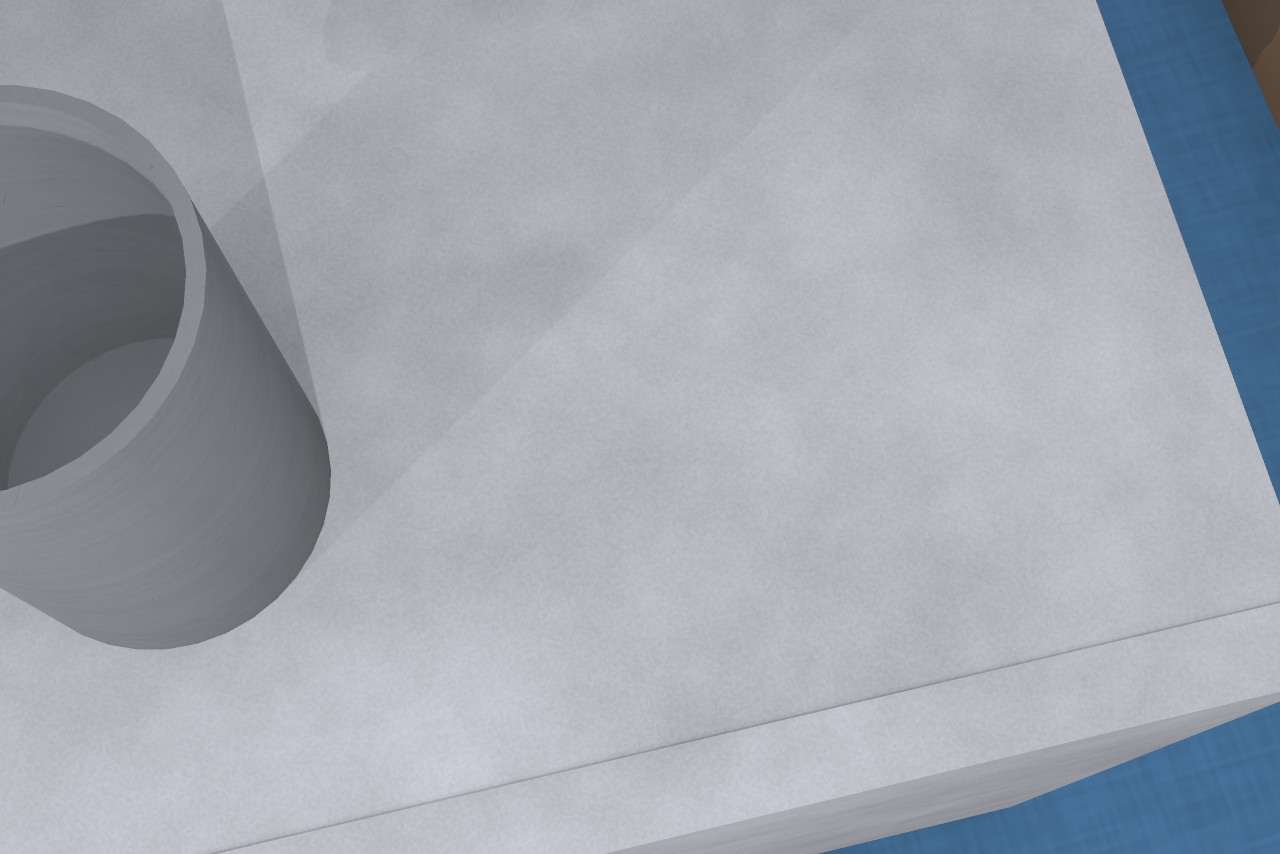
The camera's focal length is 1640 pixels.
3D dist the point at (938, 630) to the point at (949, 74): 12.9 cm
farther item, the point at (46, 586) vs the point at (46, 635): The point at (46, 635)
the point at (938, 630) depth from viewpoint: 33.6 cm
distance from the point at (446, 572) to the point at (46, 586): 8.7 cm
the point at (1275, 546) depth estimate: 34.2 cm
